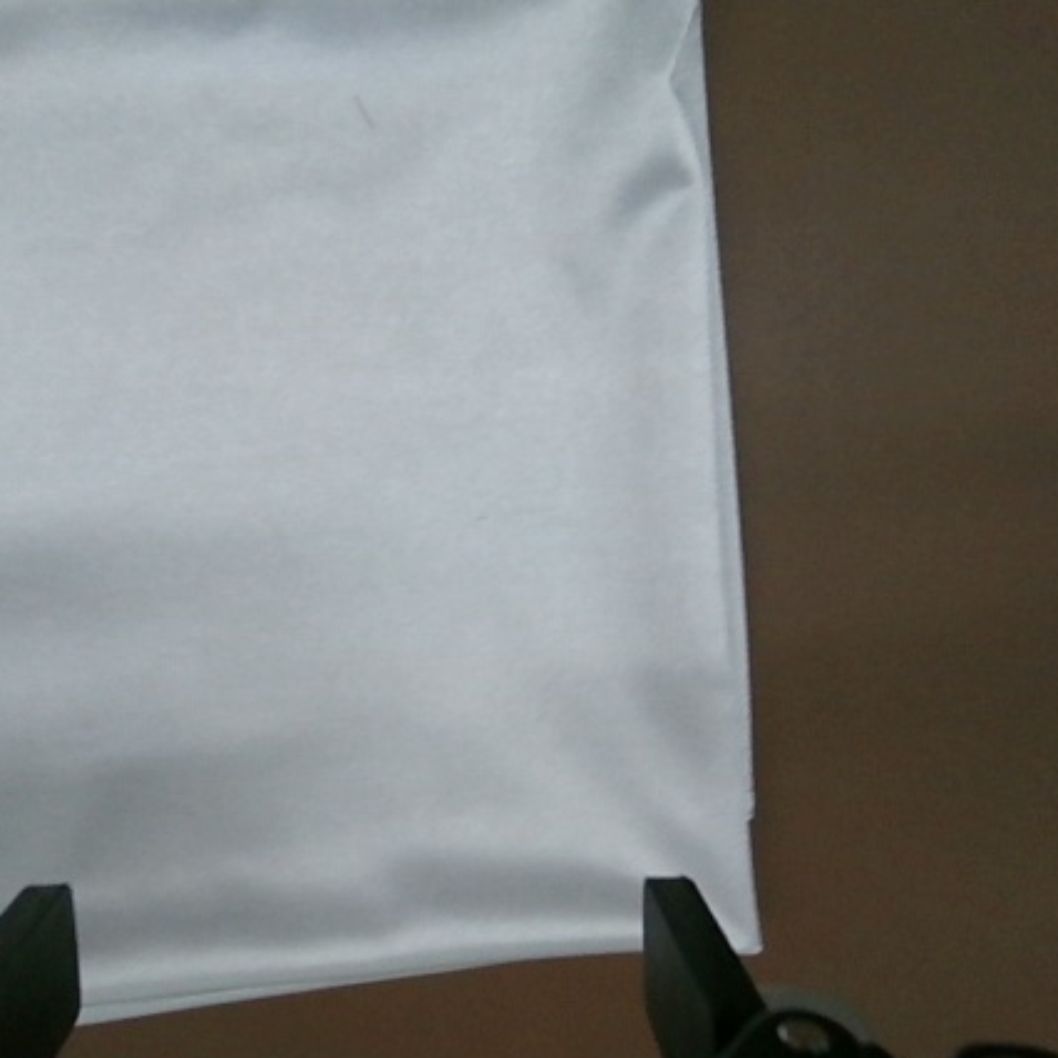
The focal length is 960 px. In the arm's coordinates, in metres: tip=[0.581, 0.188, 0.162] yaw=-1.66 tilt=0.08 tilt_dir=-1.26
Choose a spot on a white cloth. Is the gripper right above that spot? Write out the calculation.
White cloth: pixel (180, 473)
Going straight down, the gripper lands at: (353, 680)
Error right in the image ≈ -0.055 m
Error up in the image ≈ 0.069 m
Image right, in the arm's axes = (cos(yaw), sin(yaw)) = (cos(-1.66), sin(-1.66)) = (-0.089, -0.996)
Image up, in the arm's axes = (-sin(yaw), cos(yaw)) = (0.996, -0.089)
Move = error right × image right + error up × image up = -0.055 × (-0.089, -0.996) + 0.069 × (0.996, -0.089) = (0.074, 0.049) m
Target = tip + move = (0.581, 0.188) + (0.074, 0.049) = (0.655, 0.237) m
Distance to move = √(0.074² + 0.049²) = 0.089 m
Lined up (within 0.02 m)? 0.089 ≥ 0.02, so no
